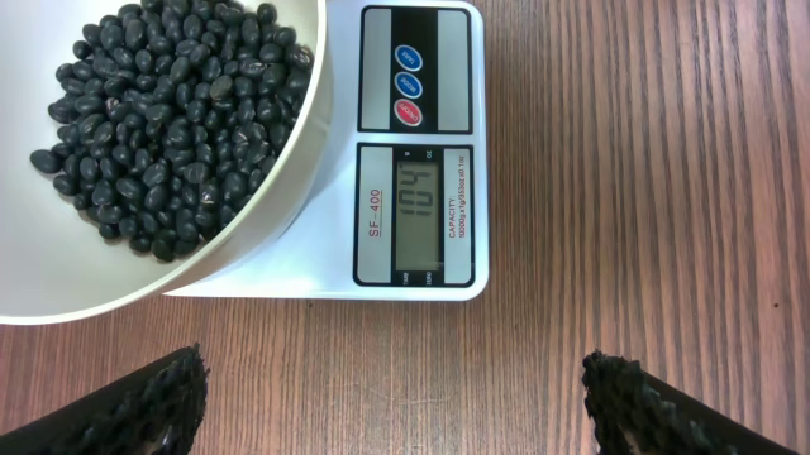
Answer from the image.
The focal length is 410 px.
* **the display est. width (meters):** 0.02
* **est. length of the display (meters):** 0.05
